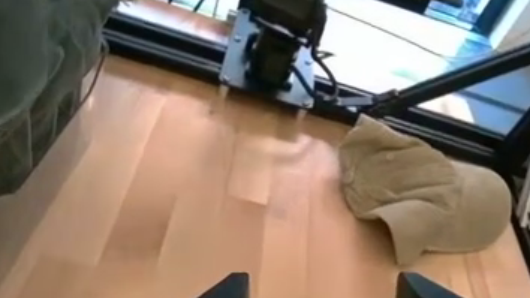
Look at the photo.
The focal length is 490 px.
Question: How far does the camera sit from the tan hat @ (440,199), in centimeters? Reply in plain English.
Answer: The tan hat @ (440,199) has a depth from the camera of 53.9 cm.

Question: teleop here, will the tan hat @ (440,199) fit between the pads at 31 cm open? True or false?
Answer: true

